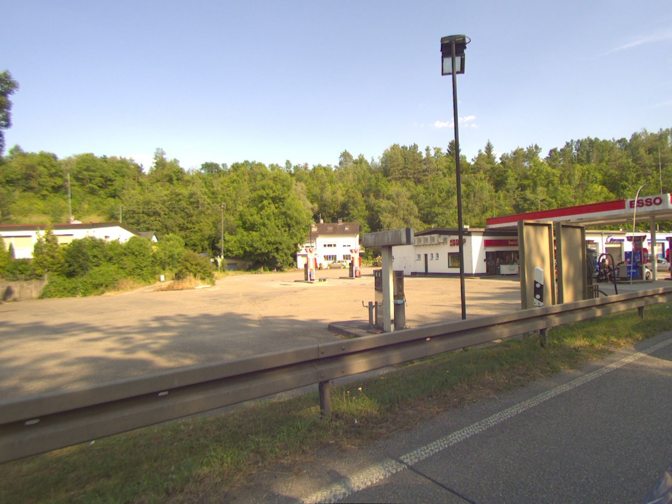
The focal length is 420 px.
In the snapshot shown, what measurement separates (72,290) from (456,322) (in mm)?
39166

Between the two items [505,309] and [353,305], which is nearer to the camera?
[505,309]

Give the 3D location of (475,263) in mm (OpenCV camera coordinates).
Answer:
(12638, 962, 37121)

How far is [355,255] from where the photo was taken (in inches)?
1797

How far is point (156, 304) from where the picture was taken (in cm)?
2015

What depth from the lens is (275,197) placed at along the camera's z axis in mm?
72275

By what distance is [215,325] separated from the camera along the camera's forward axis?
512 inches

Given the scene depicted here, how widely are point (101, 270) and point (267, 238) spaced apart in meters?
27.9

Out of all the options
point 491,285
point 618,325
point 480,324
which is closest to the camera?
point 618,325

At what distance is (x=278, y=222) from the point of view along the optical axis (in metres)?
69.2

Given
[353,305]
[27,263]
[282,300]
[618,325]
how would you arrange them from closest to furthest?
[618,325] < [353,305] < [282,300] < [27,263]

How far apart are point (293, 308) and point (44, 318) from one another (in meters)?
9.17

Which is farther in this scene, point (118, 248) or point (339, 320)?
point (118, 248)

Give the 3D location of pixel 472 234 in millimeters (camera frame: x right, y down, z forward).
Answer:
(12429, -1521, 37153)

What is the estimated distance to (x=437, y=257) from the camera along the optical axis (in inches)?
1660

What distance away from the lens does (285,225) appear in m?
69.7

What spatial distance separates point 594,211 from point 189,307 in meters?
27.0

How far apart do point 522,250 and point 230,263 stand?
72563 millimetres

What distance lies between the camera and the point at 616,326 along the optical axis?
7.42m

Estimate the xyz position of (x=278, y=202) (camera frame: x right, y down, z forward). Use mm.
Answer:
(-9812, -8167, 72191)

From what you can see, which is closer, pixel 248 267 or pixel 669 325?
pixel 669 325

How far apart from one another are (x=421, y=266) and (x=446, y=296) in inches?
967

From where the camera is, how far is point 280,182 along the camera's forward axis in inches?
2821
